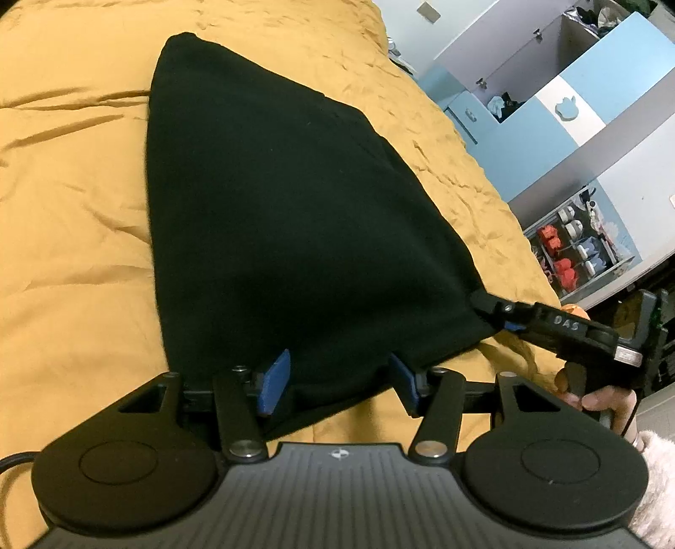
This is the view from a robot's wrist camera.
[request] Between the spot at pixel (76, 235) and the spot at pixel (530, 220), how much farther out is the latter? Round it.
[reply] By about 157 cm.
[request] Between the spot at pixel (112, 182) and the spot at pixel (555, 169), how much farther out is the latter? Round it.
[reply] By about 110 cm.
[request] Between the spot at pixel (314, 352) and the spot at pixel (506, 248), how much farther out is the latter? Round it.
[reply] By about 32 cm.
